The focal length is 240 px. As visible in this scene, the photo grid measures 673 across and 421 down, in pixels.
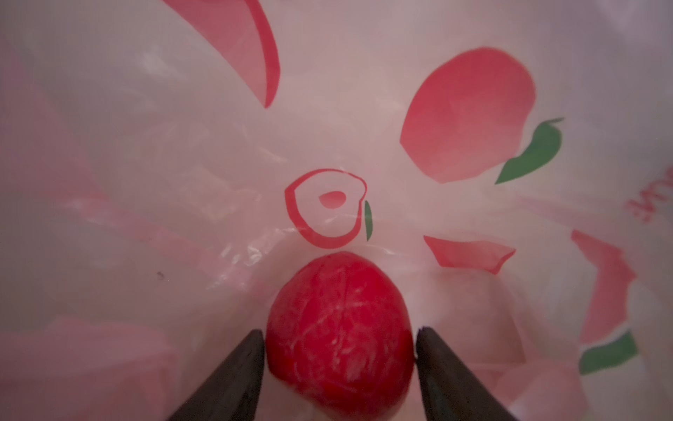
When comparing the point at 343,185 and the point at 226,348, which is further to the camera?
the point at 343,185

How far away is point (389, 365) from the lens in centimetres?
8.0

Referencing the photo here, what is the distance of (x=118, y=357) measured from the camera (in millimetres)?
108

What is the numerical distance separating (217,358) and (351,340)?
0.259 feet

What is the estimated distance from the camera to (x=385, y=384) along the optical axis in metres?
0.078

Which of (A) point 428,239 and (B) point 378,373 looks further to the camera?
(A) point 428,239

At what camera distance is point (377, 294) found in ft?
0.290

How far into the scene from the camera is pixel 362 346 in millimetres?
79

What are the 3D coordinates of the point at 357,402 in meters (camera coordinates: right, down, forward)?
(0.006, 0.058, 0.075)

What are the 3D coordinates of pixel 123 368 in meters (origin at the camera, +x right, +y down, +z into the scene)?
(-0.098, 0.068, 0.107)

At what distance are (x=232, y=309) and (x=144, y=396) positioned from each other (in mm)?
46

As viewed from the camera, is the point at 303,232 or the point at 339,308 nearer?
the point at 339,308

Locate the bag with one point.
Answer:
(218, 146)

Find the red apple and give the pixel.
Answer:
[338, 320]

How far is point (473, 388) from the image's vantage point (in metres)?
0.063

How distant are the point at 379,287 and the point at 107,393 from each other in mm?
126

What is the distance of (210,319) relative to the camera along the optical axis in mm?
121

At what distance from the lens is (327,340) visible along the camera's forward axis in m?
0.079

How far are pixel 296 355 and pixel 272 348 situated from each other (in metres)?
0.011
